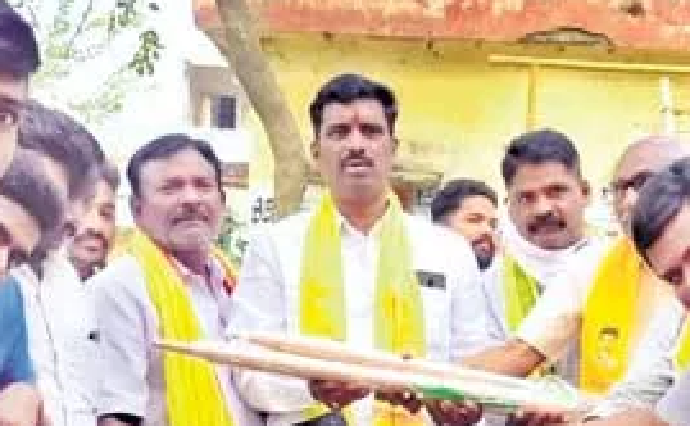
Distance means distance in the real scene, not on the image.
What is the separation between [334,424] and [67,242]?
0.65 meters

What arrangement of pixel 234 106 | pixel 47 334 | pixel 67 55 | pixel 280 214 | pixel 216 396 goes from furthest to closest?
pixel 234 106
pixel 280 214
pixel 67 55
pixel 216 396
pixel 47 334

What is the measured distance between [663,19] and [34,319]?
16.8ft

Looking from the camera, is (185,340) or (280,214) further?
(280,214)

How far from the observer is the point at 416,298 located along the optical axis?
3393 mm

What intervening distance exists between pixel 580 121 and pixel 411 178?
2.69 feet

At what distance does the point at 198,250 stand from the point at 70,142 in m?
1.20

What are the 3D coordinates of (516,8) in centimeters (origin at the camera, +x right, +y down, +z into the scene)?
(77, -90, 664)

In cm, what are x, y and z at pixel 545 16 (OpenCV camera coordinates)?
(90, -88, 671)

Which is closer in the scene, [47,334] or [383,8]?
[47,334]

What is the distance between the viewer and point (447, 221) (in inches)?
213

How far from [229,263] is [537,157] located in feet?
3.46

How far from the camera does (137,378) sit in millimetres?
2978

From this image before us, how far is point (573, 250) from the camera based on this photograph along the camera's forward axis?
419 centimetres

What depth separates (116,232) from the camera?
3.85 metres

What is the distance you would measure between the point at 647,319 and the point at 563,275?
32cm

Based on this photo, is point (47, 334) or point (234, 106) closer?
point (47, 334)

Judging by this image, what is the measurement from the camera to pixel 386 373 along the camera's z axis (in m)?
2.51

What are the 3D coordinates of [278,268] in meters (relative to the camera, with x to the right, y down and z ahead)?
(-0.15, 0.12, 3.33)

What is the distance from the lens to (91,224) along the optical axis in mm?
3320

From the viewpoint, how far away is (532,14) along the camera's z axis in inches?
263

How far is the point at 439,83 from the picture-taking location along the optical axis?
6.83m

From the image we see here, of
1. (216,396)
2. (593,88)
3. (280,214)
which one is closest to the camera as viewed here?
(216,396)
